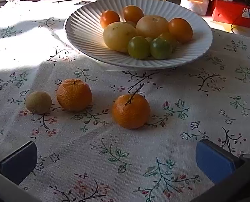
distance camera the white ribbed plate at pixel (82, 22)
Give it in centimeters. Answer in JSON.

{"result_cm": 35.2}

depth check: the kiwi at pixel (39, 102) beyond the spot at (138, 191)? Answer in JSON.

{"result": true}

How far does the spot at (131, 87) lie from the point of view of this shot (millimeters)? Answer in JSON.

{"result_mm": 295}

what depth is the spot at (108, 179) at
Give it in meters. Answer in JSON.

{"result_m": 0.209}

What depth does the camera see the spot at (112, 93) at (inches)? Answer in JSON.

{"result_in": 11.4}

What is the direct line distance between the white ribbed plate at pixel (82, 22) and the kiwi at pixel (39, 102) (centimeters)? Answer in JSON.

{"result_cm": 16.0}

